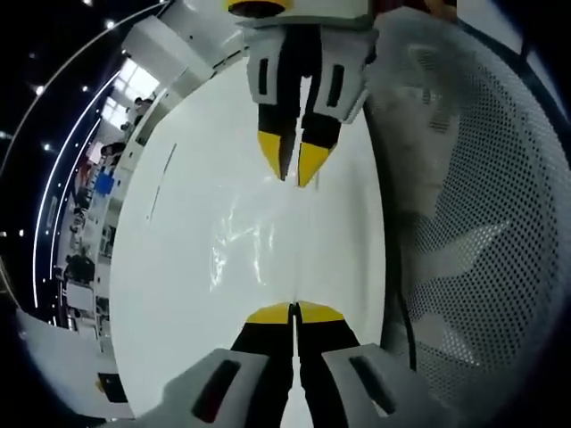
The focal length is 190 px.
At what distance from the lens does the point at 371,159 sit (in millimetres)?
212

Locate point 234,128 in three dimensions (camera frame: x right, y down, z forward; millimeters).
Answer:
(-122, -190, 375)

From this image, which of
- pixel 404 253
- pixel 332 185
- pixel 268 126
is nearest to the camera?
pixel 268 126

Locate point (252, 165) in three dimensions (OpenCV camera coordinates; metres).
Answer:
(-0.062, -0.082, 0.303)

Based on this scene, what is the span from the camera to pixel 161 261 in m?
0.353

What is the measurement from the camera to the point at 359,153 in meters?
0.221

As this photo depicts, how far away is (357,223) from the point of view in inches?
7.75

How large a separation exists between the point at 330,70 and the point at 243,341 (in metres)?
0.143

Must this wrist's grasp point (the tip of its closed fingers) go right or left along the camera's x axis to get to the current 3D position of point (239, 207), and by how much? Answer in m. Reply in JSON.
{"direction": "left", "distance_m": 0.074}

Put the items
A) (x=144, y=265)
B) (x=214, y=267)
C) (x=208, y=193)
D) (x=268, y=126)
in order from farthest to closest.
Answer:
(x=144, y=265) > (x=208, y=193) > (x=214, y=267) > (x=268, y=126)

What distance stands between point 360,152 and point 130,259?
736 mm

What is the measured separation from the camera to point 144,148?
2.838ft

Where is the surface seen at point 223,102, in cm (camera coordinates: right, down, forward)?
(-19.9, -34.1, 47.3)

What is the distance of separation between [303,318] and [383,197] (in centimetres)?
16.5

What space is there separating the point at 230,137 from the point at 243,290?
30.6 centimetres

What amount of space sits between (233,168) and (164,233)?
0.242m

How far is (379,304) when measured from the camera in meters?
0.158

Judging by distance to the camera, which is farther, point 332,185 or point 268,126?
point 332,185

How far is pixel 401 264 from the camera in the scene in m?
0.161

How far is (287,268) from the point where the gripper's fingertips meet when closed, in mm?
93

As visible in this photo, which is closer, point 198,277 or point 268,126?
point 268,126

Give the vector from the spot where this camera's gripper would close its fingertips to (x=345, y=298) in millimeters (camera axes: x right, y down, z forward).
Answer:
(62, 37, 52)

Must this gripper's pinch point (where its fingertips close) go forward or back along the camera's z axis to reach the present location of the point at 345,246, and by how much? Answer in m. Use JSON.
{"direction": "forward", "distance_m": 0.071}

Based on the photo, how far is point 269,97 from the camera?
0.111m

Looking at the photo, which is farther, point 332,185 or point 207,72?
point 207,72

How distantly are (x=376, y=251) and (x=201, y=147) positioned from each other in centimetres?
45.1

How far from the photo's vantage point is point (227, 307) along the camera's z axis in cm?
23.6
